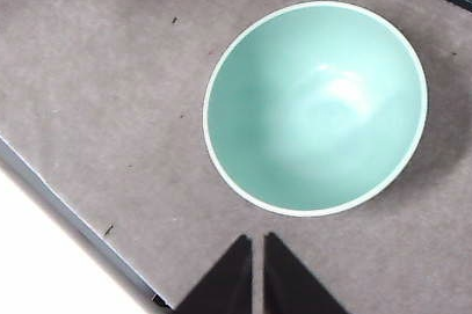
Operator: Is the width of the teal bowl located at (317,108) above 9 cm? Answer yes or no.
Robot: yes
